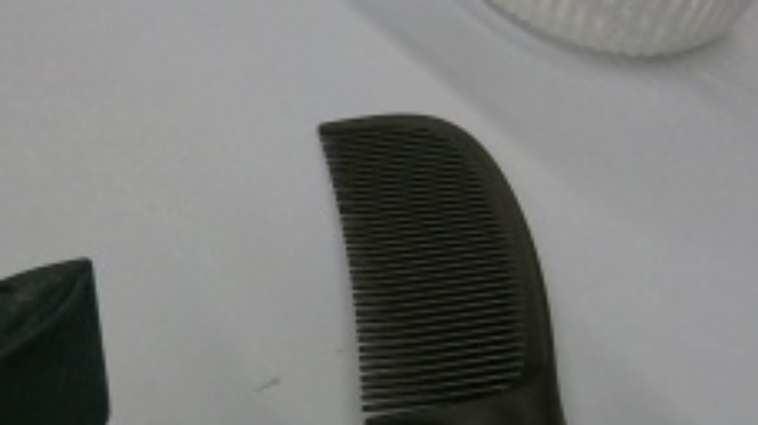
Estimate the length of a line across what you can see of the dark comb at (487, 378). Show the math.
Actual span ≈ 4.7 cm
Opposite edges: (364, 411), (555, 360)
Apparent span = √((555 - 364)² + (411 - 360)²) = 198 px
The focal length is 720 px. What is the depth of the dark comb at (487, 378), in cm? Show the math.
Depth = focal length × actual span / apparent span = 720 × 4.7 / 198 = 17.1 cm
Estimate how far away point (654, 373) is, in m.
0.18
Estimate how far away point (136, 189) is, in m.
0.21
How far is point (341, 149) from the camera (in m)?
0.22
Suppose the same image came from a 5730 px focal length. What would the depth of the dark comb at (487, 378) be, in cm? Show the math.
Depth = focal length × actual span / apparent span = 5730 × 4.7 / 198 = 136.0 cm
